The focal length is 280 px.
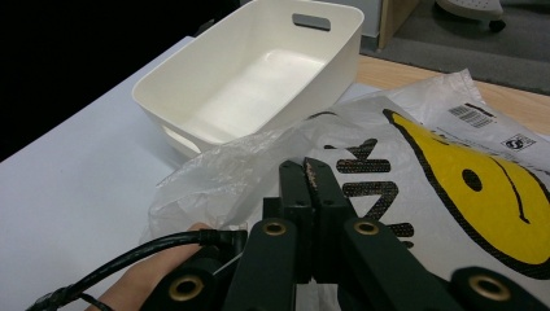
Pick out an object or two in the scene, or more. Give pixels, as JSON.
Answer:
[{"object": "black cable", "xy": [136, 253]}]

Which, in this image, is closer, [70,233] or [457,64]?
[70,233]

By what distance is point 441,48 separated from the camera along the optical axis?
1383mm

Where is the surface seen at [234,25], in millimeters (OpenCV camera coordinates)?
(-62, -204, 436)

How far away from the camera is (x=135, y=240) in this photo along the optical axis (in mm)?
318

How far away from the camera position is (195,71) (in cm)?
41.3

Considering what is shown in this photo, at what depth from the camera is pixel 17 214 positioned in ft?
1.228

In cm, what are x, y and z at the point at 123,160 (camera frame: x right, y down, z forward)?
(-21.7, 0.5, 40.6)

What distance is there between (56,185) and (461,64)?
60.85 inches

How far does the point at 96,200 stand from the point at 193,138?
19.4 centimetres

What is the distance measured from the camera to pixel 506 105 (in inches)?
14.37

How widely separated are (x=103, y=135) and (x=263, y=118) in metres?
0.266

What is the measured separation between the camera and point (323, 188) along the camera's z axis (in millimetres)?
85

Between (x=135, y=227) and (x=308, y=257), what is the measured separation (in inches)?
12.18

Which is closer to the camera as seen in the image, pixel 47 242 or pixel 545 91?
pixel 47 242

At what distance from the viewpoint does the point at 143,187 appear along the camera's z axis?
366 millimetres

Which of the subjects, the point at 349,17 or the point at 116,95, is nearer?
the point at 349,17

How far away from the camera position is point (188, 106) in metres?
0.422
